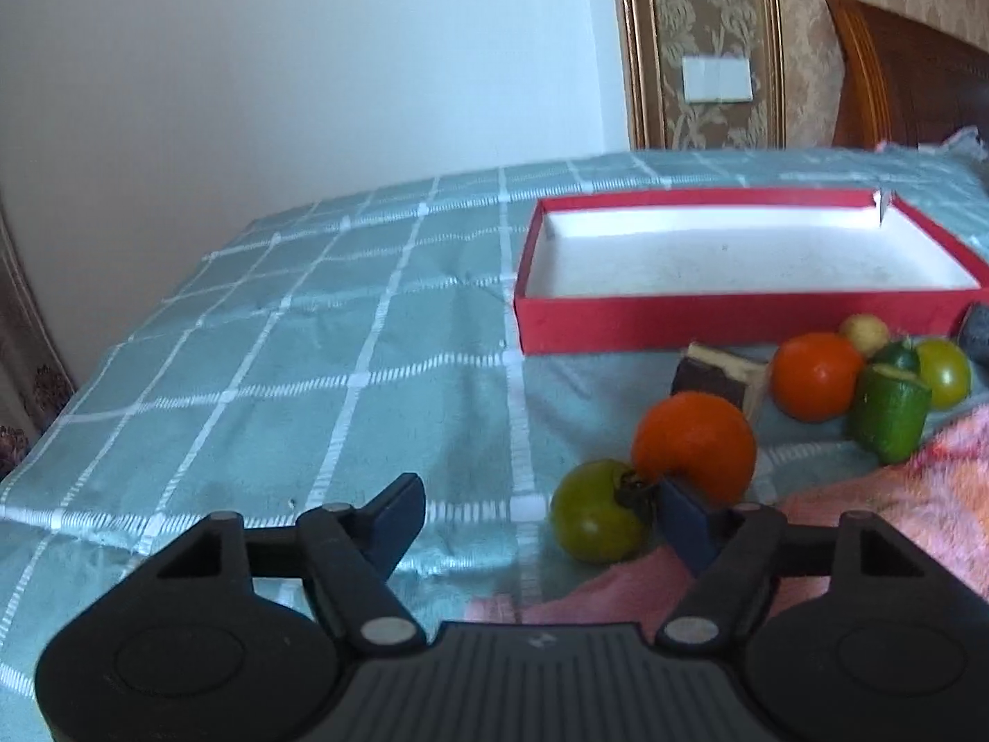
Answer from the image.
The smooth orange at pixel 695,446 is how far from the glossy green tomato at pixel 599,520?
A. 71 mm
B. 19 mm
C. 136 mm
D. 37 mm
D
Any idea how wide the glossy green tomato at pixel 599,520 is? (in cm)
2.3 cm.
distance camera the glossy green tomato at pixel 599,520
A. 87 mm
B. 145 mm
B
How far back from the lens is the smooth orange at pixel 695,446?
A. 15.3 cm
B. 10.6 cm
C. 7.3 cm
A
